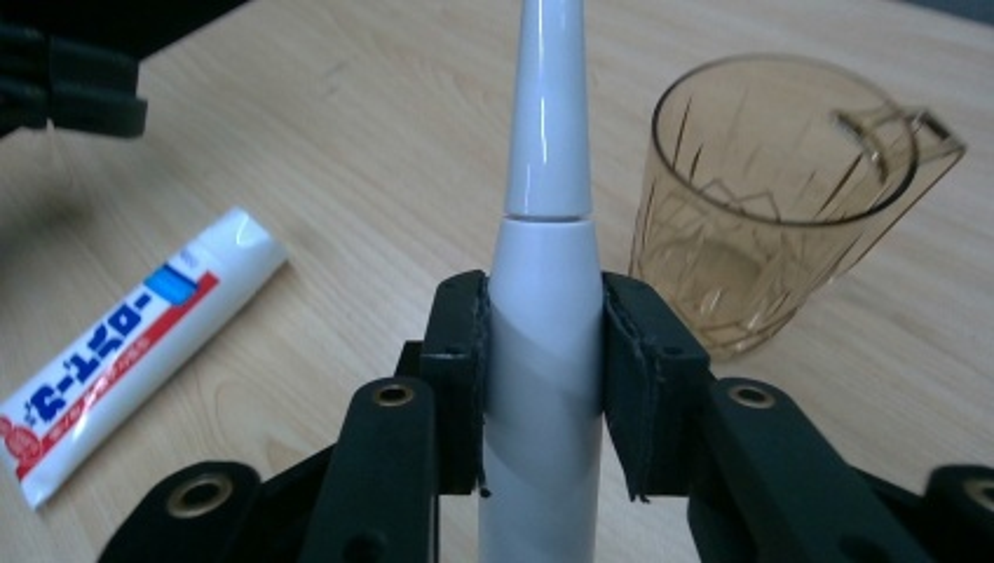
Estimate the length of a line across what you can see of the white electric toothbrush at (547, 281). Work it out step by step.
Actual span ≈ 2.0 cm
Edges: (488, 279), (601, 284)
Span in the image = √((601 - 488)² + (284 - 279)²) = 113 px
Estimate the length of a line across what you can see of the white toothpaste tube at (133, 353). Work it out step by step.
Actual span ≈ 3.9 cm
Edges: (101, 321), (162, 383)
Span in the image = √((162 - 101)² + (383 - 321)²) = 87 px
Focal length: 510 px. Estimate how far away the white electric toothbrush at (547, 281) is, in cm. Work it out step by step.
Distance from the camera = focal length × actual span / span in the image = 510 × 2.0 / 113 = 9.0 cm
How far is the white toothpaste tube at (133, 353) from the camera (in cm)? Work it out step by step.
Distance from the camera = focal length × actual span / span in the image = 510 × 3.9 / 87 = 22.9 cm
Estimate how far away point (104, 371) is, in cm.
22.4
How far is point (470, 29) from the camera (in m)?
0.39
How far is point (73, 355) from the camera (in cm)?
22.8
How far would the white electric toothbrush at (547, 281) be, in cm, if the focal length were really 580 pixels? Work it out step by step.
Distance from the camera = focal length × actual span / span in the image = 580 × 2.0 / 113 = 10.3 cm
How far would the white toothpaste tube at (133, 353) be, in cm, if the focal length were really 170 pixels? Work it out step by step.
Distance from the camera = focal length × actual span / span in the image = 170 × 3.9 / 87 = 7.6 cm
